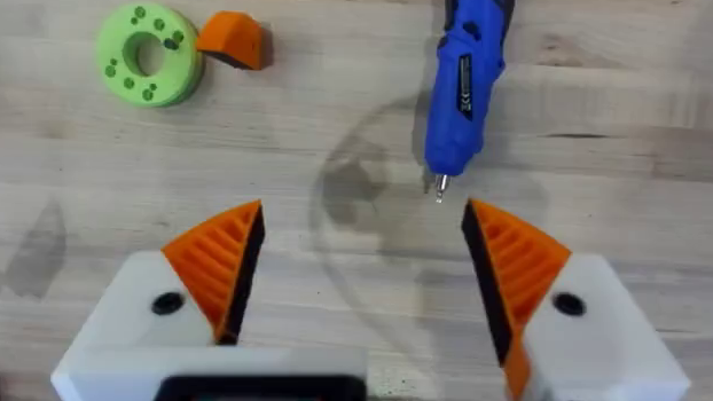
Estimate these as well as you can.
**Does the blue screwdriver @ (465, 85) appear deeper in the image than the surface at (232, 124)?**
Nope

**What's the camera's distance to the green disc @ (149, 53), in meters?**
Around 0.377 m

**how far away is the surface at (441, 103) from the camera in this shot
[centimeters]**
Around 33.1 cm

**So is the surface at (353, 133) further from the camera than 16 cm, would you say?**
Yep

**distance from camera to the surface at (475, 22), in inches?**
Around 12.6 in

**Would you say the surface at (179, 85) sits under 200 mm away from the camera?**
Nope

